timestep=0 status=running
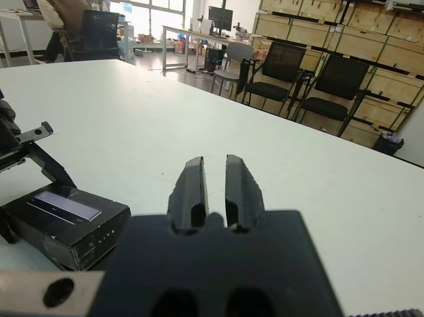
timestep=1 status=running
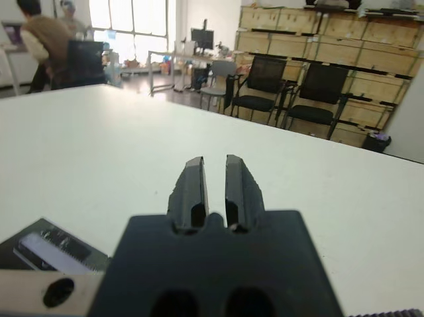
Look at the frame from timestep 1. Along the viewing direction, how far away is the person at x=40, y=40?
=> It's about 159 centimetres away.
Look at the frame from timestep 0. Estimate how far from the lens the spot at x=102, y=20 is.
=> Looks like 188 centimetres.
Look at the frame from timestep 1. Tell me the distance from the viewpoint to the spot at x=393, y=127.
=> Maybe 209 centimetres.
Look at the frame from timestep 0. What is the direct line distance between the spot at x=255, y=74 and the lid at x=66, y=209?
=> Somewhere around 284 centimetres.
